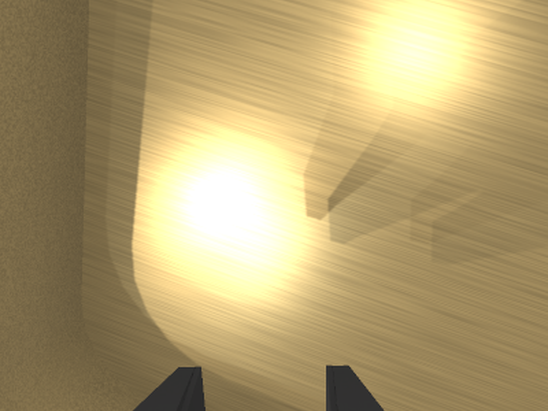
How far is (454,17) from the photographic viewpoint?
124 mm

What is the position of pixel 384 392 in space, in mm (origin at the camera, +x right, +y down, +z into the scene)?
(45, 76, 181)

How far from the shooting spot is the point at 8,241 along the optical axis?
15.2cm

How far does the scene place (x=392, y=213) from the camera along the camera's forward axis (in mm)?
151

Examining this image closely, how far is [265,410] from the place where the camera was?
0.204 meters

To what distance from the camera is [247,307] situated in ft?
0.602

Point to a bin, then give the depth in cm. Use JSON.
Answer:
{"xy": [306, 193], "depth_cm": 15.7}

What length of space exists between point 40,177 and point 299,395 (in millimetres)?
133

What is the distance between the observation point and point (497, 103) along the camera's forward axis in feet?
0.424

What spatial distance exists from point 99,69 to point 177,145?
36mm

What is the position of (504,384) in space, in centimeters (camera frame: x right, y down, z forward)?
(8.6, 6.6, 16.4)

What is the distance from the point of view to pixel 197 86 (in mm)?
153

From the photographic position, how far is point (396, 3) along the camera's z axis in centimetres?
12.7
